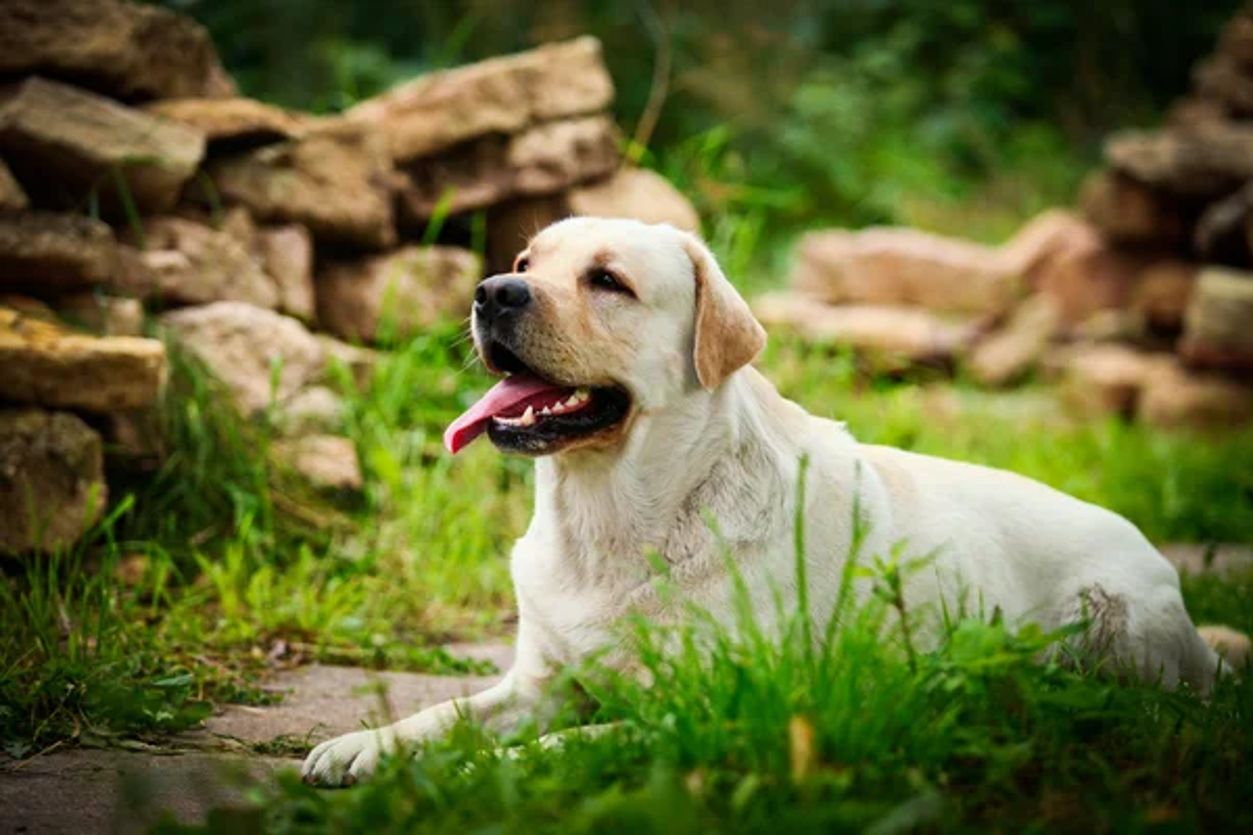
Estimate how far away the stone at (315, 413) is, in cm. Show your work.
Edge pixels: (275, 420), (346, 411)
True span ≈ 31.8 cm
Span in pixels = √((346 - 275)² + (420 - 411)²) = 72 px
Focal length ≈ 1220 px
Depth = focal length × true span / span in pixels = 1220 × 31.8 / 72 = 538.8 cm
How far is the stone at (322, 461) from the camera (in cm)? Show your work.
Edge pixels: (271, 456), (360, 464)
True span ≈ 38.8 cm
Span in pixels = √((360 - 271)² + (464 - 456)²) = 89 px
Depth = focal length × true span / span in pixels = 1220 × 38.8 / 89 = 531.9 cm
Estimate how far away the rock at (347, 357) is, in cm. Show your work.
Edge pixels: (314, 335), (382, 357)
True span ≈ 34.4 cm
Span in pixels = √((382 - 314)² + (357 - 335)²) = 71 px
Depth = focal length × true span / span in pixels = 1220 × 34.4 / 71 = 591.1 cm
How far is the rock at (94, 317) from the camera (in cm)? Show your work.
Edge pixels: (54, 306), (144, 320)
True span ≈ 36.9 cm
Span in pixels = √((144 - 54)² + (320 - 306)²) = 91 px
Depth = focal length × true span / span in pixels = 1220 × 36.9 / 91 = 494.7 cm
